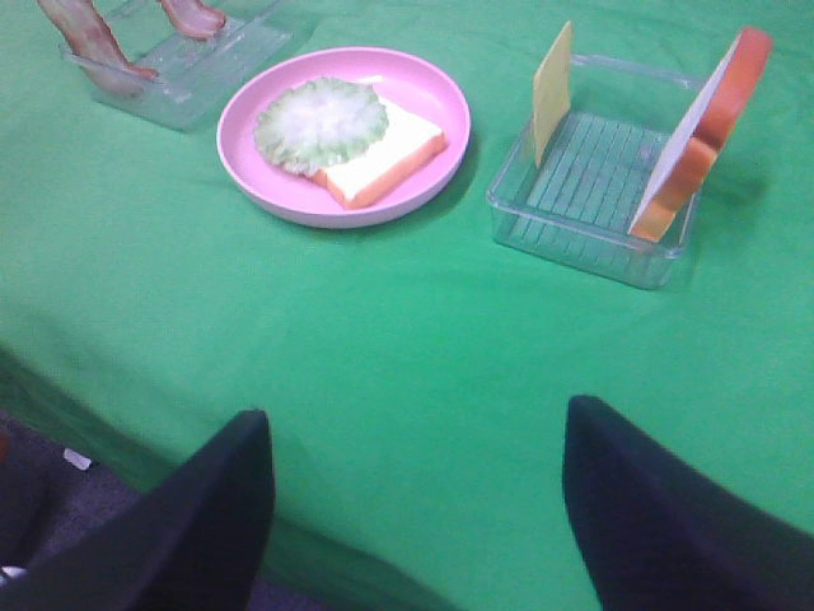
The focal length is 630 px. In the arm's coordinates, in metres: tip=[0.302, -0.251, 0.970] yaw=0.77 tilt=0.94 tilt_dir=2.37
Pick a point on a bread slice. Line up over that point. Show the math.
Bread slice: at (360, 181)
Spot straight below the gripper: (416, 604)
Offset right in the picture ≈ -0.037 m
Offset up in the picture ≈ 0.289 m
Picture right, in the arm's axes = (cos(yaw), sin(yaw)) = (cos(0.77), sin(0.77)) = (0.718, 0.696)
Picture up, in the arm's axes = (-sin(yaw), cos(yaw)) = (-0.696, 0.718)
Move = offset right × picture right + offset up × picture up = -0.037 × (0.718, 0.696) + 0.289 × (-0.696, 0.718) = (-0.228, 0.182) m
Target = tip + move = (0.302, -0.251) + (-0.228, 0.182) = (0.074, -0.069) m
Length of the move = √((-0.228)² + 0.182²) = 0.292 m
Lined up before moving (within 0.02 m)? 0.292 ≥ 0.02, so no
